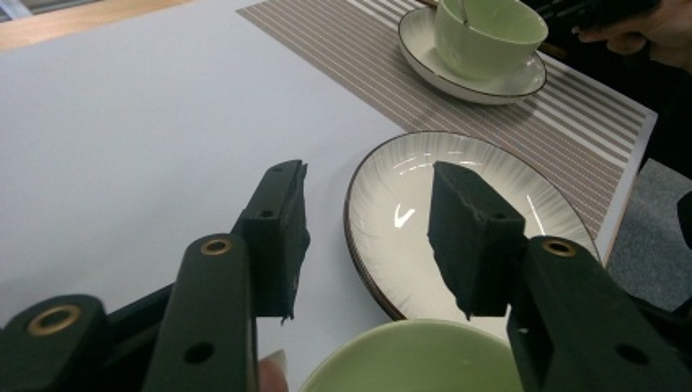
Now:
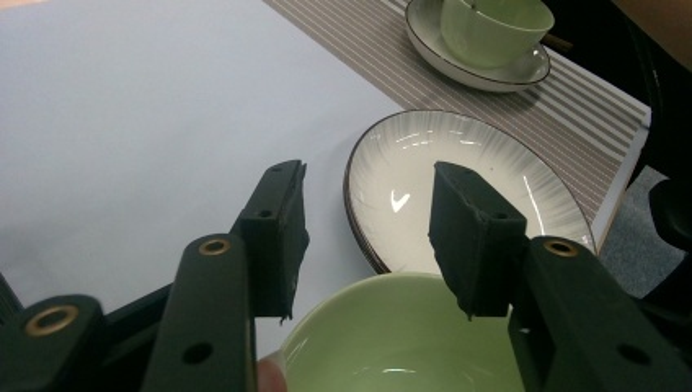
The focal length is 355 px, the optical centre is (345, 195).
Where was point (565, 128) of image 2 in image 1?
[565, 136]
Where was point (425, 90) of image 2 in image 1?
[421, 107]
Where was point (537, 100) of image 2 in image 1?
[535, 109]
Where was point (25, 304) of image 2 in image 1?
hidden
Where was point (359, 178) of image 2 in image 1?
[359, 207]
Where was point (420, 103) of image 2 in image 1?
[417, 121]
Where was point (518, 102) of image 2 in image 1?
[516, 112]
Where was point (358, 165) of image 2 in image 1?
[357, 193]
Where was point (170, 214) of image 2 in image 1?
[172, 255]
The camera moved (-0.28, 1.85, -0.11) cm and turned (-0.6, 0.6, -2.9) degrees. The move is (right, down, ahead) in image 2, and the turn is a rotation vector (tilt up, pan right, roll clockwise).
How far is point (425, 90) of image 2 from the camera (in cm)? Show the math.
In image 1: (421, 107)
Lens distortion: small
Without the rotation = (421, 107) rotated by (0.6, -0.6, 2.9) degrees = (422, 107)
Shift in y = 107 - 90 = 17 px
Pixels from centre = 107 - 195 = -88 px
Depth = (focal length * move down - pixels from centre * move ahead) / shift = (355 * 1.85 - (-88) * (-0.11)) / 17 = (656.75 - 9.68) / 17 = 647.07 / 17 = 38.1 cm
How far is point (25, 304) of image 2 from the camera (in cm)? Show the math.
In image 1: hidden, so can't triangulate
Estimated depth ~ 18.4 cm
